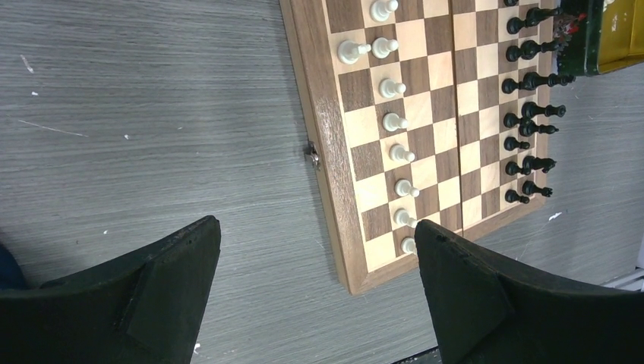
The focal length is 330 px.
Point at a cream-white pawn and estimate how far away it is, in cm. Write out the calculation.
Pixel: (401, 155)
Edges: (389, 152), (414, 154)
Size in the image = √((414 - 389)² + (154 - 152)²) = 25 px
Real size ≈ 2.3 cm
Distance = focal length · real size / size in the image = 330 · 2.3 / 25 = 30.4 cm
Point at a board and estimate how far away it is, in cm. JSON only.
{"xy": [453, 130], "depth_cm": 32.2}
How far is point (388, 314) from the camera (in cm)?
38.0
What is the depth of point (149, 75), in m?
0.231
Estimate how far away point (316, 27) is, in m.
0.246
